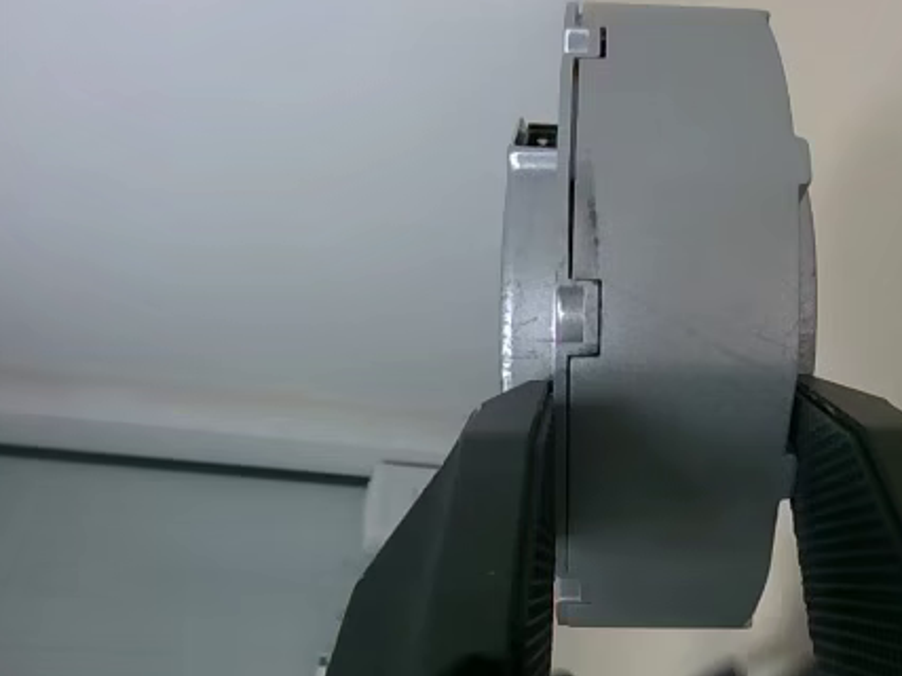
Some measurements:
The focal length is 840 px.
the round grey metal assembly overall length:
0.080m.
distance from camera to the round grey metal assembly:
0.095m.
the round grey metal assembly width, estimated:
0.036m.
